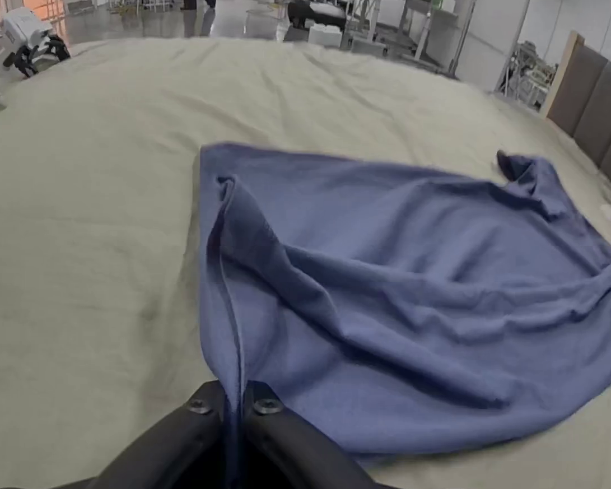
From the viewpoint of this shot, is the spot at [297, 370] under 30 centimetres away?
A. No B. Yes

B

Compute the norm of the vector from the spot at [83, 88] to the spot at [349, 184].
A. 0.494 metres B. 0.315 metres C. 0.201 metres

A

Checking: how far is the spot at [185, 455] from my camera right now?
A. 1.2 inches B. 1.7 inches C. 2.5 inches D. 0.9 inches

C

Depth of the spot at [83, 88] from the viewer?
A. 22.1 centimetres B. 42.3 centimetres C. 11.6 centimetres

B

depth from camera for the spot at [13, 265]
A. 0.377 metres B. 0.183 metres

B

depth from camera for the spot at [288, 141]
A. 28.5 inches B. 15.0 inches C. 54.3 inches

B

